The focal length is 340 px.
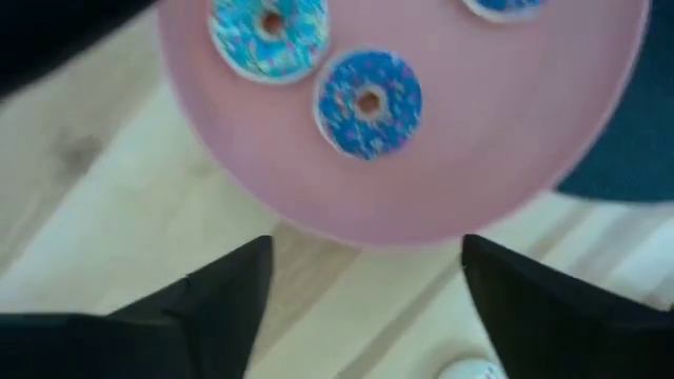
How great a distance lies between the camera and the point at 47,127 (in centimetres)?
16.0

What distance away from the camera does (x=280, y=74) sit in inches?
5.70

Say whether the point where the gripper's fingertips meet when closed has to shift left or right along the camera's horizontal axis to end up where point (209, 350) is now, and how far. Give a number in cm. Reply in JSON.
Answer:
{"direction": "left", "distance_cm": 3.6}

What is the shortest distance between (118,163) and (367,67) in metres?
0.13

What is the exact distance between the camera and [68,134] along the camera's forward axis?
0.16 metres

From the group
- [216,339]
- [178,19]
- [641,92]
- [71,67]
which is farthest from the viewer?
[641,92]

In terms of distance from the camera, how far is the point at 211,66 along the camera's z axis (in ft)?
0.48

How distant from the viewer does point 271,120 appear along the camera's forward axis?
158mm

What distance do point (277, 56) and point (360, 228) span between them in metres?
0.08

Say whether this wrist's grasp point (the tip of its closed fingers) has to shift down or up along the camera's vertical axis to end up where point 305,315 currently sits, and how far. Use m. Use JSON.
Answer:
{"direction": "down", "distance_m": 0.053}

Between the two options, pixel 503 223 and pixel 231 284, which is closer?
pixel 231 284

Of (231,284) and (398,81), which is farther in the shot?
(398,81)

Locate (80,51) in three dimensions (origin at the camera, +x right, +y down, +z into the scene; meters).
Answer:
(-0.118, -0.064, 0.153)

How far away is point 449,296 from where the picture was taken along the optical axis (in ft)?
0.67

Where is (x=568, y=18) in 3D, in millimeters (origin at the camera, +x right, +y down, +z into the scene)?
(103, -79, 152)

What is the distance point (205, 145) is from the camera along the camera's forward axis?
142 millimetres

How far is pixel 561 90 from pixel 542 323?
132mm

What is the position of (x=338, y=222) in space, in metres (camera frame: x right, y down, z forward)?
(-0.001, 0.014, 0.160)

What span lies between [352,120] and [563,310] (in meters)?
0.11

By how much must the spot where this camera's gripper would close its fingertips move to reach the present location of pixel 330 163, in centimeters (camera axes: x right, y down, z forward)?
(-1.5, -3.3, 5.6)

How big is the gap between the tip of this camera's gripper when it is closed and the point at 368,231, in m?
0.05

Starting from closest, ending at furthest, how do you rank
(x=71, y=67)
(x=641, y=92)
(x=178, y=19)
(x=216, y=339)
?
(x=216, y=339), (x=178, y=19), (x=71, y=67), (x=641, y=92)

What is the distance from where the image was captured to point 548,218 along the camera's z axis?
0.20 metres

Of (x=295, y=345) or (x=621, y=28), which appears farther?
(x=295, y=345)

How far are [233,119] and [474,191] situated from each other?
0.12 metres

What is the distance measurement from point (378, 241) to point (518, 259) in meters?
0.08

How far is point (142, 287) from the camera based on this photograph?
18.5 centimetres
